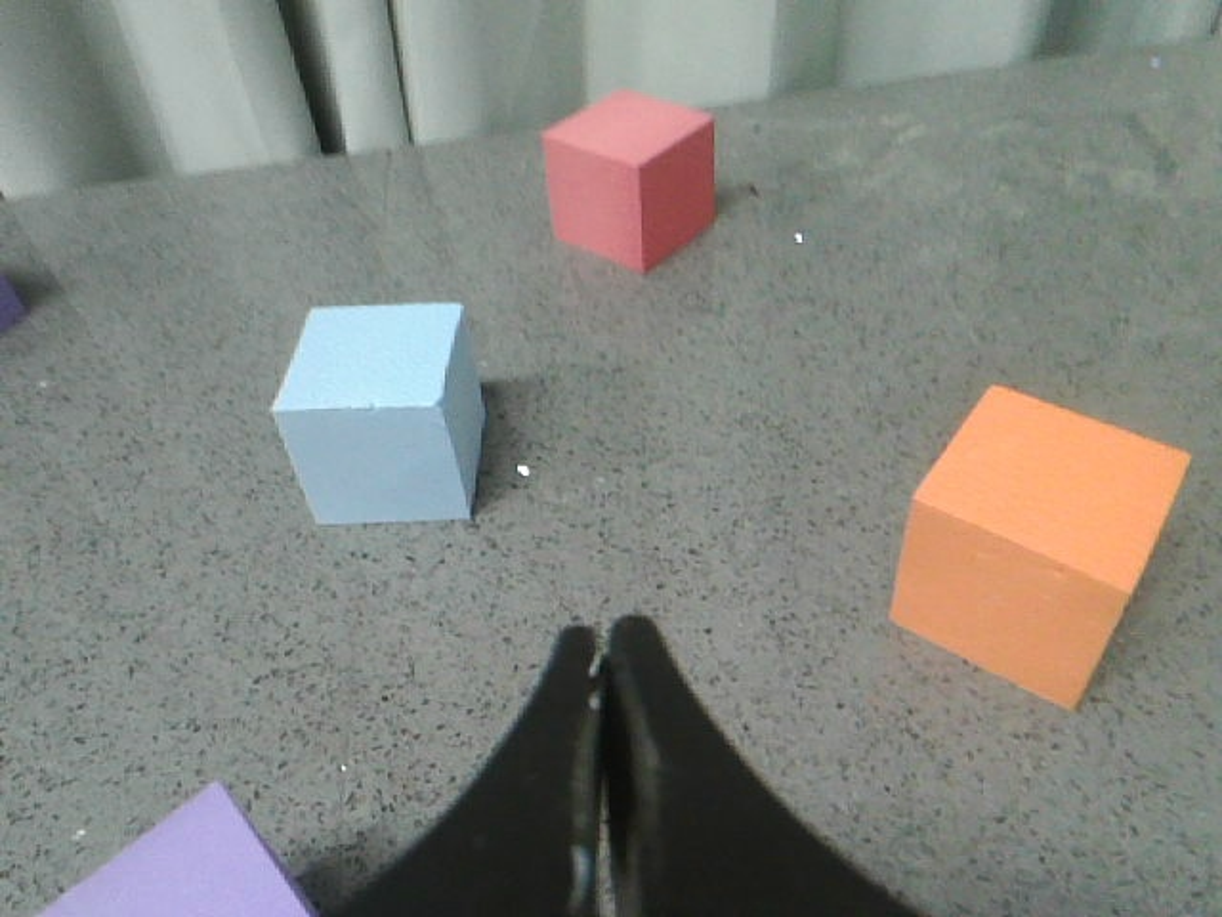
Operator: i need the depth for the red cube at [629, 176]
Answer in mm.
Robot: The camera is 434 millimeters from the red cube at [629, 176].
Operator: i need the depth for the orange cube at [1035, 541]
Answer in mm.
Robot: The camera is 255 millimeters from the orange cube at [1035, 541].
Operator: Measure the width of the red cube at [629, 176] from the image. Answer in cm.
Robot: Around 8.5 centimeters across.
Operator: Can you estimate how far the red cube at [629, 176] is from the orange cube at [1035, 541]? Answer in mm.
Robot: Just about 255 millimeters.
